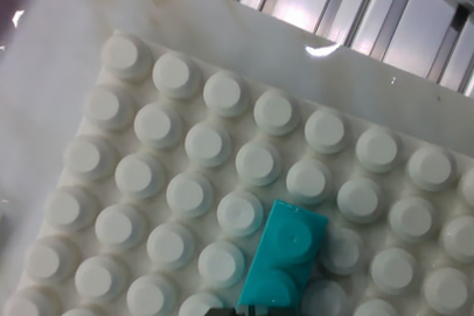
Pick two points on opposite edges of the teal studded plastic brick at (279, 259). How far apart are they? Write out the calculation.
Real size ≈ 3.0 cm
Endpoints: (257, 251), (309, 270)
Apparent size = √((309 - 257)² + (270 - 251)²) = 55 px
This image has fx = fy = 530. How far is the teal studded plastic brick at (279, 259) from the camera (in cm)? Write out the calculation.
Depth = focal length · real size / apparent size = 530 · 3.0 / 55 = 28.9 cm
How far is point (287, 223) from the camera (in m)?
0.273
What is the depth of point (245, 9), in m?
0.350
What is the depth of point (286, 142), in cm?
31.5
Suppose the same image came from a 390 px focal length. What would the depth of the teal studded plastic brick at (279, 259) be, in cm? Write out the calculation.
Depth = focal length · real size / apparent size = 390 · 3.0 / 55 = 21.3 cm
